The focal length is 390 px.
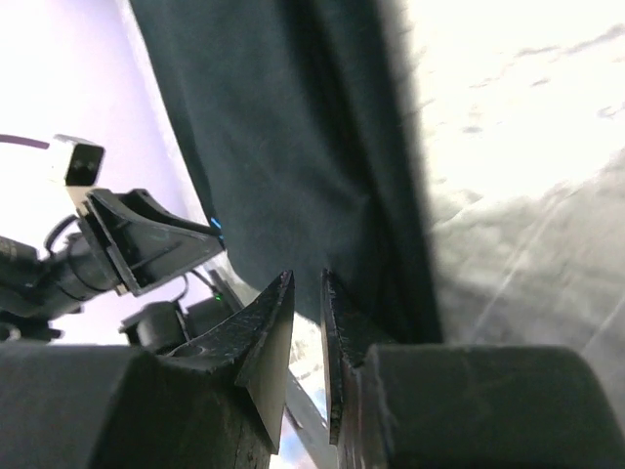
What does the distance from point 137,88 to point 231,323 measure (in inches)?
29.70

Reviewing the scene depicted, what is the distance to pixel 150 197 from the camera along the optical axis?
0.404m

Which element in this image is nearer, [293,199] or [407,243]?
[407,243]

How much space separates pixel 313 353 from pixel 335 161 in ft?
0.643

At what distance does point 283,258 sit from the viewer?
195mm

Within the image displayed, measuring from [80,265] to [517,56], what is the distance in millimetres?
386

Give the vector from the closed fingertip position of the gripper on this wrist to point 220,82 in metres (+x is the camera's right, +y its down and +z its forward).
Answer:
(-0.043, -0.090, 0.034)

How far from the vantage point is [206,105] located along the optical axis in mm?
207

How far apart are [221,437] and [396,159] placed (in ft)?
0.277

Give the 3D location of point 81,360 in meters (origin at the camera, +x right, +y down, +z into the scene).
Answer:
(-0.021, 0.011, 0.033)

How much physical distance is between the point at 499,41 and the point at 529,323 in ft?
0.218

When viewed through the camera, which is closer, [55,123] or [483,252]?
[483,252]

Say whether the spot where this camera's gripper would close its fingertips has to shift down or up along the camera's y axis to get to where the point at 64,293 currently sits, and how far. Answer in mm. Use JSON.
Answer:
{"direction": "down", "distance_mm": 39}

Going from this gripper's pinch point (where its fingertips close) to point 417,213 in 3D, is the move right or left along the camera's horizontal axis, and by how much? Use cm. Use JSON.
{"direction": "right", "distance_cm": 3.6}

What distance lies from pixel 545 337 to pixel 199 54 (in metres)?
0.189

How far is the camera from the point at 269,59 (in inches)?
5.41

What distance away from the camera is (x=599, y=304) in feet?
0.255

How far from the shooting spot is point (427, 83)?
9.8 cm

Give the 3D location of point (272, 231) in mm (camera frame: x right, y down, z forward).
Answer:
(-24, -1, 197)

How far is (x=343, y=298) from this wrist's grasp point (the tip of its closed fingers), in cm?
3.5

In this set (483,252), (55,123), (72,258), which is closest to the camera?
(483,252)

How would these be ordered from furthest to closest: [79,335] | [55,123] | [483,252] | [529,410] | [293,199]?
[79,335] > [55,123] > [293,199] > [483,252] > [529,410]

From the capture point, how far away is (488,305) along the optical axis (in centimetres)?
10.6

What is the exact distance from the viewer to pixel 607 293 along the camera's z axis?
0.248ft

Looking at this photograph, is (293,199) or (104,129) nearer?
(293,199)

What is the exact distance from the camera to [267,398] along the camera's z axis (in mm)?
104

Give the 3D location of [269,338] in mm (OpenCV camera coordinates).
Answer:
(-14, 28, 102)
